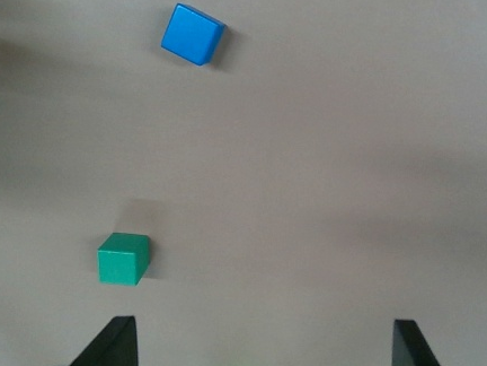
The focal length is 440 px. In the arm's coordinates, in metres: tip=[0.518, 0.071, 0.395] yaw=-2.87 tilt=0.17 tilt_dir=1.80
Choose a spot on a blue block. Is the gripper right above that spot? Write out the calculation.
Blue block: at (194, 33)
Where the gripper would land: (288, 128)
Offset right in the image ≈ -0.098 m
Offset up in the image ≈ 0.117 m
Image right, in the arm's axes = (cos(yaw), sin(yaw)) = (cos(-2.87), sin(-2.87)) = (-0.963, -0.268)
Image up, in the arm's axes = (-sin(yaw), cos(yaw)) = (0.268, -0.963)
Move = offset right × image right + offset up × image up = -0.098 × (-0.963, -0.268) + 0.117 × (0.268, -0.963) = (0.126, -0.086) m
Target = tip + move = (0.518, 0.071) + (0.126, -0.086) = (0.644, -0.015) m
Distance to move = √(0.126² + (-0.086)²) = 0.153 m
Lined up (within 0.02 m)? 0.153 ≥ 0.02, so no
